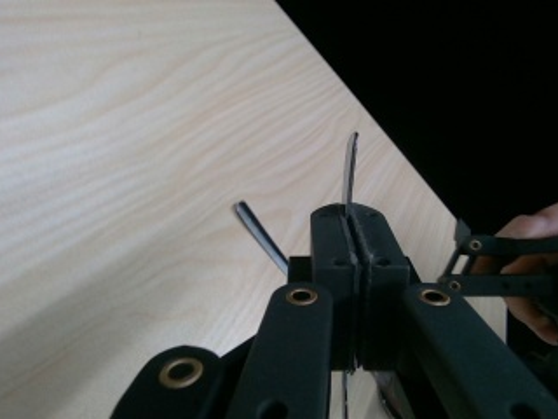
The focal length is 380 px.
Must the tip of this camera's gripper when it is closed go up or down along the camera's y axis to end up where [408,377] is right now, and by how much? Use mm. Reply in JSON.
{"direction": "down", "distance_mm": 25}

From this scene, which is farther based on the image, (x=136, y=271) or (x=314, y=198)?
(x=314, y=198)

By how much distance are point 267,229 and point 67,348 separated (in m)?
0.12

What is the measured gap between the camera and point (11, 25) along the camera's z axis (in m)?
0.20

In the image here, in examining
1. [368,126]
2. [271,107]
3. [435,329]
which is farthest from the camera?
[368,126]

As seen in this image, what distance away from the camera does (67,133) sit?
0.19 meters

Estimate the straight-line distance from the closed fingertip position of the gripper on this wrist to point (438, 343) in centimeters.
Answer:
5.8

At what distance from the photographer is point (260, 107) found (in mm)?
294

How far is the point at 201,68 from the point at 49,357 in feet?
0.67

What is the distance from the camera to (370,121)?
405mm

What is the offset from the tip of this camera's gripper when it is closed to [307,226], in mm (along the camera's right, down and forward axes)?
(1, 4, 144)

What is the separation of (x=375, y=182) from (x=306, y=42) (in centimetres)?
17.6

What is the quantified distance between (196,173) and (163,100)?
5.2 centimetres

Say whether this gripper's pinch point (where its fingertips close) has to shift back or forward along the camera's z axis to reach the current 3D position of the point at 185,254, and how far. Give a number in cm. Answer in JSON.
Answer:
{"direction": "forward", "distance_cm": 7.9}

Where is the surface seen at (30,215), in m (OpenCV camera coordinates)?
(-0.099, 0.002, 0.159)

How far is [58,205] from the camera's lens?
0.548 feet

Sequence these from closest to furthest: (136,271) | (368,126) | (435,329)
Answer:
1. (435,329)
2. (136,271)
3. (368,126)

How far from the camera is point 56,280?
152 millimetres

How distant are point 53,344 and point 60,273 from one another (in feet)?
0.09

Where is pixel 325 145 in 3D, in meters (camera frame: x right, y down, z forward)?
(0.040, -0.054, 0.322)

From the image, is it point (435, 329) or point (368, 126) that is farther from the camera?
point (368, 126)

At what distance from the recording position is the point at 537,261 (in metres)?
0.18

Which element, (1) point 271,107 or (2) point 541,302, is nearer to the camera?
(2) point 541,302

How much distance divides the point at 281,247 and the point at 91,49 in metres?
0.16

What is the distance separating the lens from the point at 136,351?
0.16 meters

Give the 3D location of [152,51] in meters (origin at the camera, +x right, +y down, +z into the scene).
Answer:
(-0.081, -0.102, 0.251)

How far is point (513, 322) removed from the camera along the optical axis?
1.197ft
